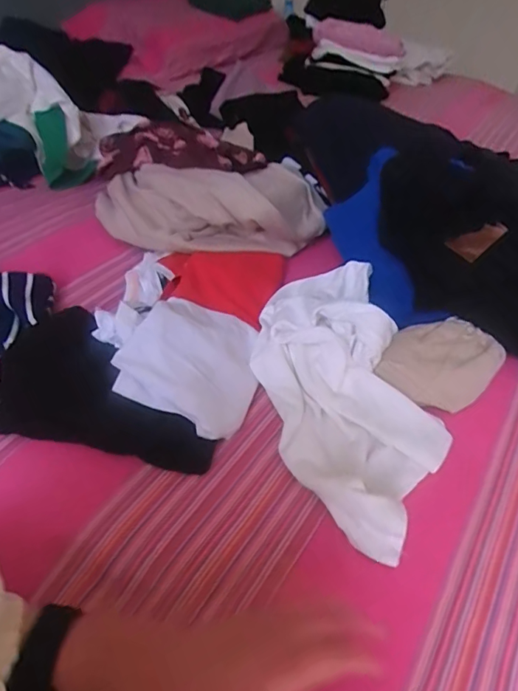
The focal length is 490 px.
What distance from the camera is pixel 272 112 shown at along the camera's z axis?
3.864 ft

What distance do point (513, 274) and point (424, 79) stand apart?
1.346 metres

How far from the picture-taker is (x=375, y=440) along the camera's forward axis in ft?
1.747

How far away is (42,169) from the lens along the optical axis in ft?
2.911

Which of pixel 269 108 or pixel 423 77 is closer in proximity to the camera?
pixel 269 108

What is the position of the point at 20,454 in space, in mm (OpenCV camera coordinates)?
(-241, 110, 495)

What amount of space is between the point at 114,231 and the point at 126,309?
13.32 inches

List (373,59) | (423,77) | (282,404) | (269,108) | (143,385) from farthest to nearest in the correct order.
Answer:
(423,77)
(373,59)
(269,108)
(282,404)
(143,385)

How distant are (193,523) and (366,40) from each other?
4.863 feet

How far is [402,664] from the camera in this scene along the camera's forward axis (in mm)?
384

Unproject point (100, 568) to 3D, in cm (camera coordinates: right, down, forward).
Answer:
(-14.1, 19.8, 43.6)

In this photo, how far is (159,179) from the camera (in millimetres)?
787

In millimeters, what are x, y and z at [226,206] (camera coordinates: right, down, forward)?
(-51, -218, 769)

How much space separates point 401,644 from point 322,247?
0.605 meters

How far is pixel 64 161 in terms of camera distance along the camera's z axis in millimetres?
888

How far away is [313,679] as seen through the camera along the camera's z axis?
0.296m

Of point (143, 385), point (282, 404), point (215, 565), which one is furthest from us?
point (282, 404)

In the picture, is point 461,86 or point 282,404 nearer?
point 282,404

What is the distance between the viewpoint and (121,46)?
1416 mm

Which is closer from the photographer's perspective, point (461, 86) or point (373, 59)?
point (373, 59)

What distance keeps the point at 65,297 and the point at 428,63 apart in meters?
1.517

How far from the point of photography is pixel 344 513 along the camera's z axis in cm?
45.6

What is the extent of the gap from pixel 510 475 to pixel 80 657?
0.441 m
